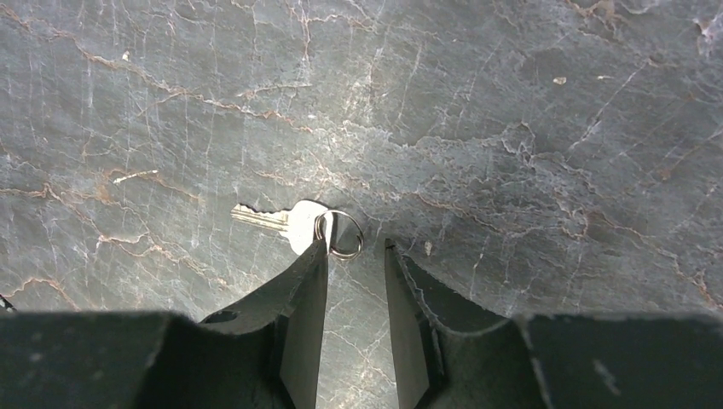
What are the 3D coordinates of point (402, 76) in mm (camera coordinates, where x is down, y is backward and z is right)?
(-48, -136, 16)

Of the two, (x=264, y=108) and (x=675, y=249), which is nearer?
(x=675, y=249)

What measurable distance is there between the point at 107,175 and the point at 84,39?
2.71 inches

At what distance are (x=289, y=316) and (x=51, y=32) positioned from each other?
0.21 metres

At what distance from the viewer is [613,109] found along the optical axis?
117 millimetres

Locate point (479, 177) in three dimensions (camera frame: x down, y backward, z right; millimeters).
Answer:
(-10, -135, 44)

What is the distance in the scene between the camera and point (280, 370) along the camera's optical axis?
0.210ft

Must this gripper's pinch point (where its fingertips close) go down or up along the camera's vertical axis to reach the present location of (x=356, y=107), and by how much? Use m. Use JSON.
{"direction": "up", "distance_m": 0.055}

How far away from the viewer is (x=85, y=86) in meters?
0.19

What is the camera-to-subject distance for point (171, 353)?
0.03 m

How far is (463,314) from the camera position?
0.247 feet

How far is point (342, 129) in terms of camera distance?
148mm

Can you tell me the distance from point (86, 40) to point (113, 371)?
213 mm

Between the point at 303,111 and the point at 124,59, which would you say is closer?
the point at 303,111

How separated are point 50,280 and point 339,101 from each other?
233 mm

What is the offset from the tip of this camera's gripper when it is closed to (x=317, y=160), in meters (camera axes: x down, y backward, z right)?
(-0.036, -0.006, -0.016)

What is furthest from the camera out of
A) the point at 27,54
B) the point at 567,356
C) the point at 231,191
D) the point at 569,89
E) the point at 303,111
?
the point at 27,54

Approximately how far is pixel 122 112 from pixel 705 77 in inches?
9.25

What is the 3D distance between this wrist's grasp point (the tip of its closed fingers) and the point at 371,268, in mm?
15

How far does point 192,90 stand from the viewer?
0.551 ft

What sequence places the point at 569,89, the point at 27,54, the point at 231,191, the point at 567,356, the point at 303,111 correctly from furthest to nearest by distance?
the point at 27,54 > the point at 231,191 > the point at 303,111 > the point at 569,89 > the point at 567,356

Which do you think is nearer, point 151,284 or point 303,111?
point 303,111

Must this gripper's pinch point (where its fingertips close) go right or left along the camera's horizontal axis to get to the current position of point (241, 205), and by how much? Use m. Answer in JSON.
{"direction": "left", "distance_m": 0.054}

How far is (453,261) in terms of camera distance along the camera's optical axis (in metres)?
0.15

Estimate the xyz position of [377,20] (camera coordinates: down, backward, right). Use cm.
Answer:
(-6.8, -13.4, 0.6)

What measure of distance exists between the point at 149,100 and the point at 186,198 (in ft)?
0.17

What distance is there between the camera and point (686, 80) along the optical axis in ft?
0.36
